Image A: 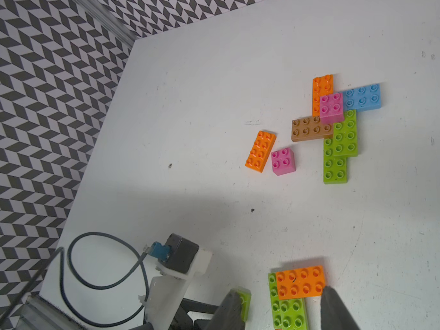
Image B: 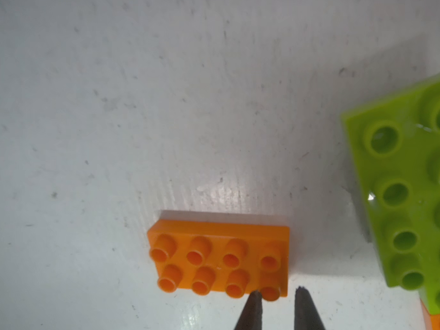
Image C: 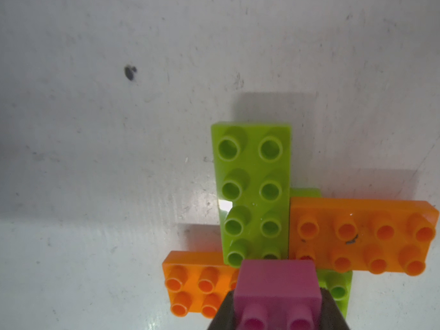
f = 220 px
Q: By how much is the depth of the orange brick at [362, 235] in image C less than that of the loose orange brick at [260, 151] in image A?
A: 0.246 m
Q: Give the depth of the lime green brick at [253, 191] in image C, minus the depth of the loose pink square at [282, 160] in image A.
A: -0.217 m
